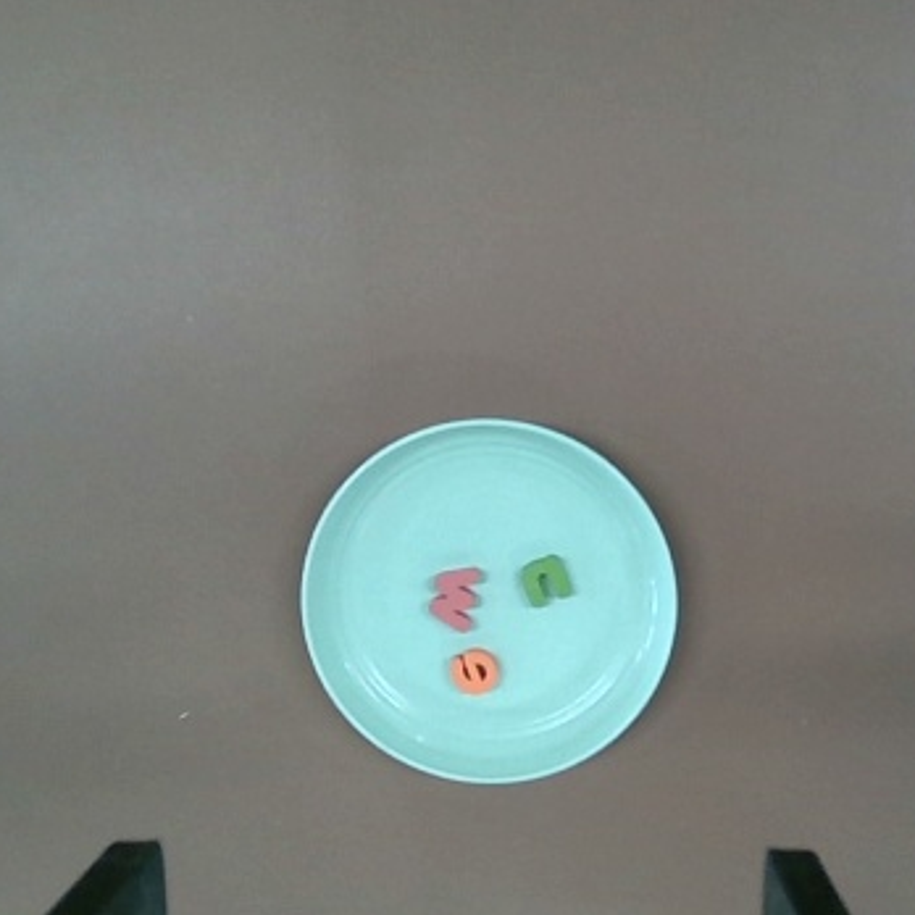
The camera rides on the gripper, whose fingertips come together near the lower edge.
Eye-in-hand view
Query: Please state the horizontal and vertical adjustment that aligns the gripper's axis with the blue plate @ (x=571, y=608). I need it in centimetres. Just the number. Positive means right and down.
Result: 3.2, 4.3
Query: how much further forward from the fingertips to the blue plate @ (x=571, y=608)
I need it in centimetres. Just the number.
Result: 38.6
